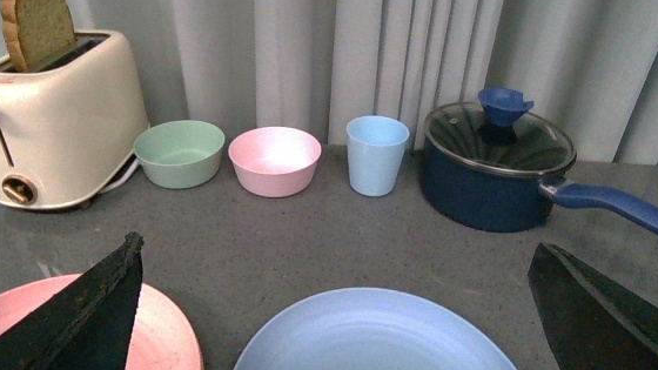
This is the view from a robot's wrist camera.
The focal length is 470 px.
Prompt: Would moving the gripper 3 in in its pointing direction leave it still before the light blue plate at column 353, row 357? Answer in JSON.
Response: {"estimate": true}

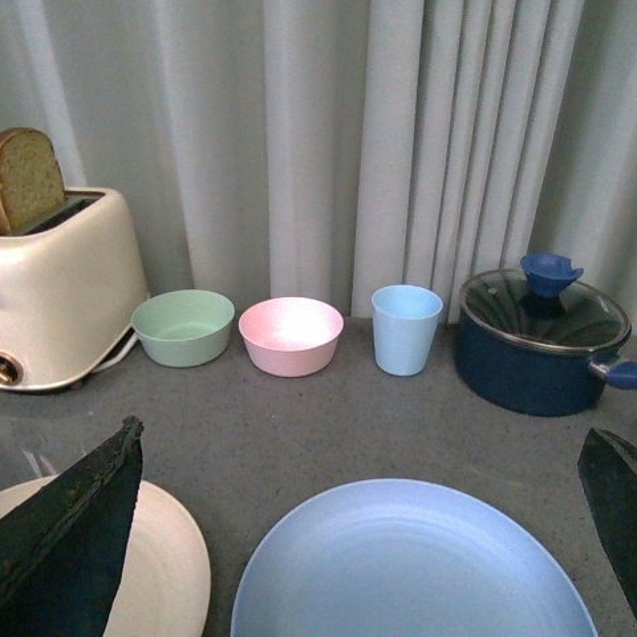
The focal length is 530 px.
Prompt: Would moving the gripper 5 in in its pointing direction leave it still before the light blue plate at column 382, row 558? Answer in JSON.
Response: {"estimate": true}

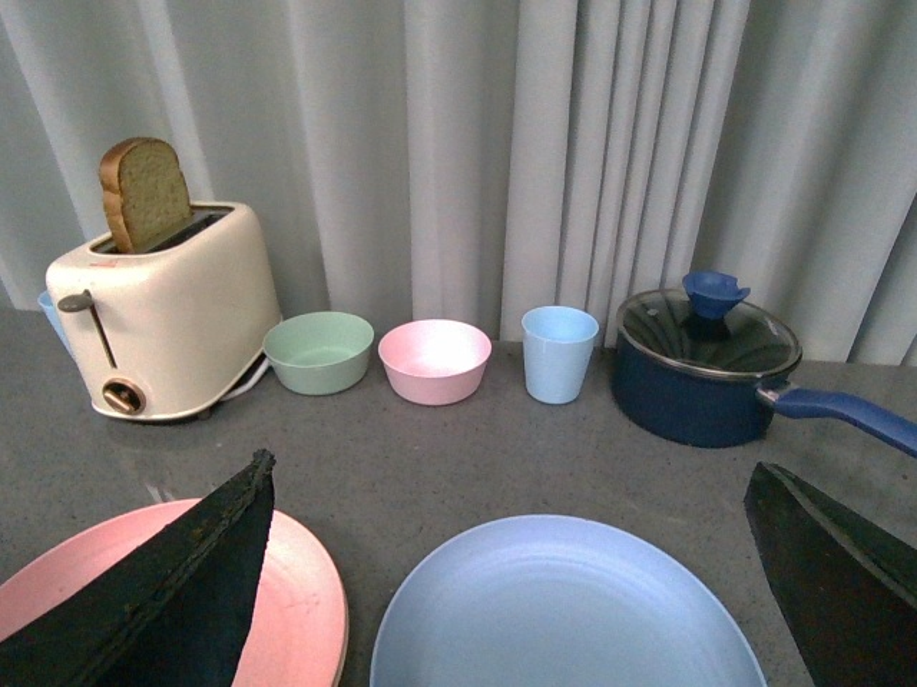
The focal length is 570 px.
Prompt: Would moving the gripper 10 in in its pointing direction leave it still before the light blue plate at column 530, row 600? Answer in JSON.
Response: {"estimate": false}

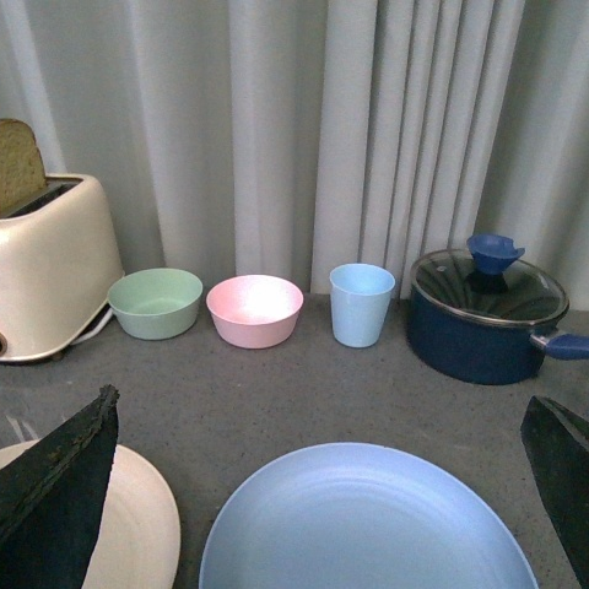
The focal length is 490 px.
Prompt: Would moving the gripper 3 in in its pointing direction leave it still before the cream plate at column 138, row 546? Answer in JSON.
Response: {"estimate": true}

